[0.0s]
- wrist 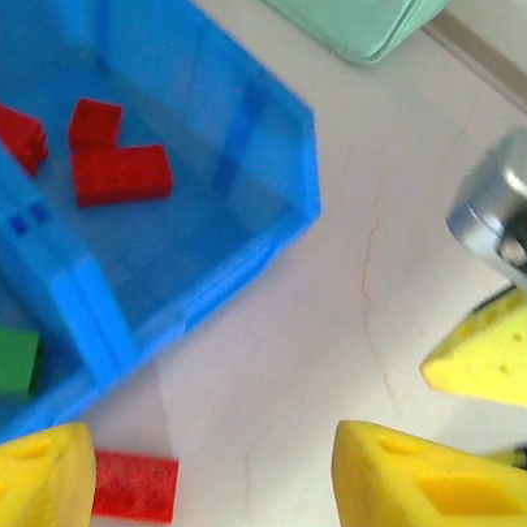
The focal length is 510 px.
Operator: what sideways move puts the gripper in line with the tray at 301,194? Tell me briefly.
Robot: 2.0 inches to the right.
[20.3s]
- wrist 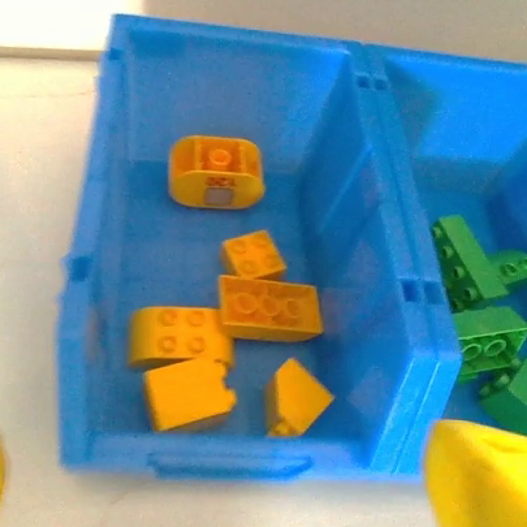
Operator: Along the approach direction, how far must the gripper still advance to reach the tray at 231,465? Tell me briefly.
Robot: Approx. 4.0 inches.
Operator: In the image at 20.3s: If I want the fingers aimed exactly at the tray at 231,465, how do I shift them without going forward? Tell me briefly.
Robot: Roughly 0.4 inches to the right and 4.5 inches down.
